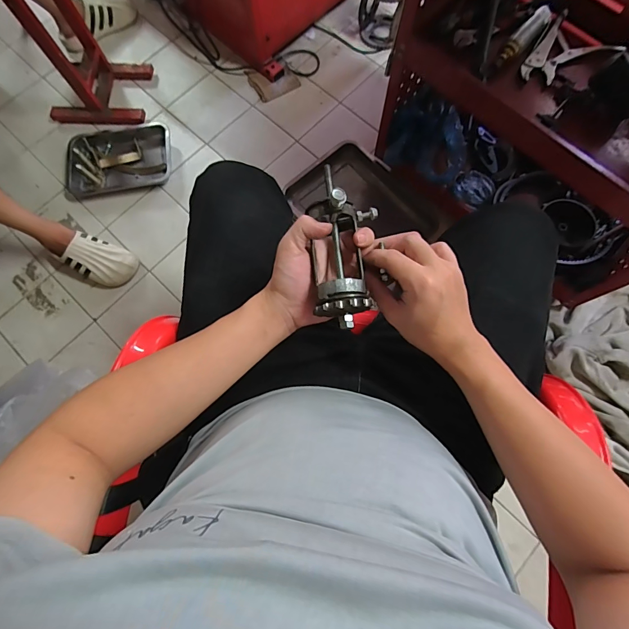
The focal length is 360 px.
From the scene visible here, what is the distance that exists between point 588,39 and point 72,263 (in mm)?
1249

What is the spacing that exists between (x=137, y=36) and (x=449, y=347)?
4.713 feet

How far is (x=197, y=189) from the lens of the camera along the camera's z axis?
0.524 meters

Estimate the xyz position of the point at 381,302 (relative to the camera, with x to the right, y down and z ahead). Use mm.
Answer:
(65, -12, 349)

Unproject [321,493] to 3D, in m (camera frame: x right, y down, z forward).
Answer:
(0.005, 0.127, 0.253)

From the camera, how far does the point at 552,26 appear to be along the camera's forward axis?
0.699 m

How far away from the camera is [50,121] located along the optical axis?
1.092 meters

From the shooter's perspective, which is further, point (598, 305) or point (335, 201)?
point (598, 305)

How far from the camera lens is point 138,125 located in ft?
3.433

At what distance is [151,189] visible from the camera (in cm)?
104.6

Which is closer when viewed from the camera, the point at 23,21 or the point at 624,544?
the point at 624,544

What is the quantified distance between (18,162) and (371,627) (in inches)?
54.78

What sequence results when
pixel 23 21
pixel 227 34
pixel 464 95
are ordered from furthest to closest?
pixel 227 34
pixel 23 21
pixel 464 95

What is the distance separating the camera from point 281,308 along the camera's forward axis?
1.147ft

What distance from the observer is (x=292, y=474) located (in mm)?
268

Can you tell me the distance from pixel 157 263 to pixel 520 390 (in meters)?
0.968

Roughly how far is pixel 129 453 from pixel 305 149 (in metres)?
0.978

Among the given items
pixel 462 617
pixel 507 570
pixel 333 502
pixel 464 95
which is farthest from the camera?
pixel 464 95

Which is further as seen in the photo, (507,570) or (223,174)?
(223,174)

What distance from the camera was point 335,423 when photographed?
311 millimetres

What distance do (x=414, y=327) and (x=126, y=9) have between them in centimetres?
144.1

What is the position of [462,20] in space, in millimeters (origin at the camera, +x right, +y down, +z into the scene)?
(295, -585, 709)

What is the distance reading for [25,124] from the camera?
1.092 meters
